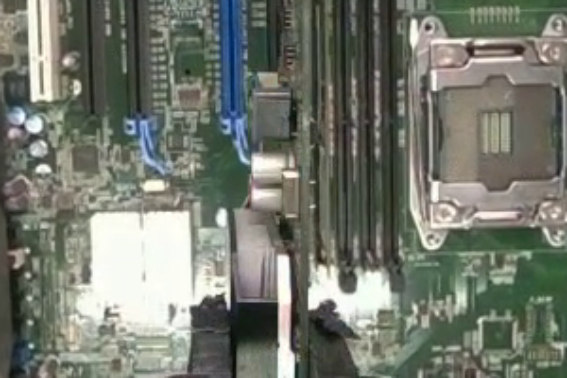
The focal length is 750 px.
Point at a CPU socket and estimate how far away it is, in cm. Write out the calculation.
Pixel: (494, 101)
Endpoints: (493, 39), (496, 228)
Size in the image = √((496 − 493)² + (228 − 39)²) = 189 px
Real size ≈ 8.3 cm
Distance = focal length × real size / size in the image = 750 × 8.3 / 189 = 32.9 cm
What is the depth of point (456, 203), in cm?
32.7
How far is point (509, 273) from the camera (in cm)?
33.2
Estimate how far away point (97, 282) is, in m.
0.332
